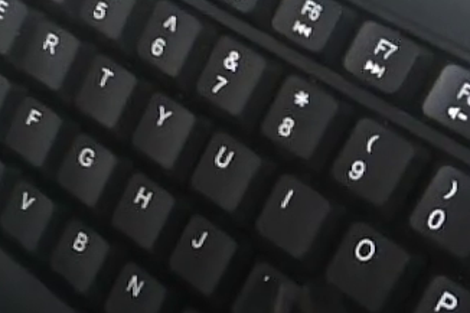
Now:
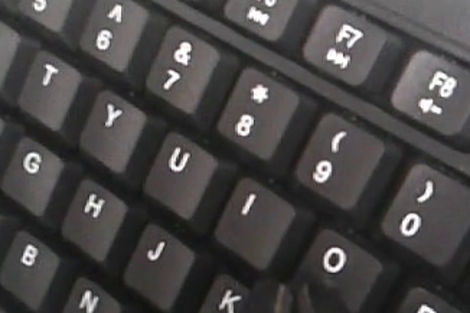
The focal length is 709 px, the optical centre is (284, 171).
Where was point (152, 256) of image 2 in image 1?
[195, 244]
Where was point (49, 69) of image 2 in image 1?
[106, 72]
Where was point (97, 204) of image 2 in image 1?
[146, 196]
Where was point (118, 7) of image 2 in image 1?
[173, 18]
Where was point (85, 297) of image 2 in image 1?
[132, 281]
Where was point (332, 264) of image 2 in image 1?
[363, 254]
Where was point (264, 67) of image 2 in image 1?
[306, 75]
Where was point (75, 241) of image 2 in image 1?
[124, 230]
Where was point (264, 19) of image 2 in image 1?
[308, 32]
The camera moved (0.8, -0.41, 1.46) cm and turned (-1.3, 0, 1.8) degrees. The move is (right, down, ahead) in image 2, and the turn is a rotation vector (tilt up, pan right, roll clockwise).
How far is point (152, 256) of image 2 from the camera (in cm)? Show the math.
Match in image 1: (195, 244)
Lens distortion: small
With the camera's turn undone = (195, 244) rotated by (1.3, 0, -1.8) degrees = (197, 231)
Parallax in x = 197 - 152 = 45 px
Pixels from centre = 197 - 284 = -87 px
Depth = (focal length × move right - pixels from centre × move ahead) / parallax = (709 × 0.8 - (-87) × 1.46) / 45 = (567.2 - (-127.02)) / 45 = 694.22 / 45 = 15.4 cm
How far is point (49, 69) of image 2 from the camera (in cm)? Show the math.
Match in image 1: (106, 72)
Lens distortion: small
With the camera's turn undone = (106, 72) rotated by (1.3, 0, -1.8) degrees = (102, 61)
Parallax in x = 102 - 49 = 53 px
Pixels from centre = 102 - 284 = -182 px
Depth = (focal length × move right - pixels from centre × move ahead) / parallax = (709 × 0.8 - (-182) × 1.46) / 53 = (567.2 - (-265.72)) / 53 = 832.92 / 53 = 15.7 cm
